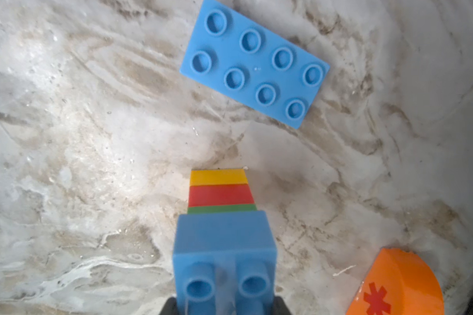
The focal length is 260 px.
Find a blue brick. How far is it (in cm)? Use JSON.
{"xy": [240, 59], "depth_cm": 11.7}
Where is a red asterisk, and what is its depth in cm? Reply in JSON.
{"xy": [379, 307], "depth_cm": 18.0}
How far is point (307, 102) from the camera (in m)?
0.127
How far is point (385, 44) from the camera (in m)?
0.139
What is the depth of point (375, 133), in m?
0.157
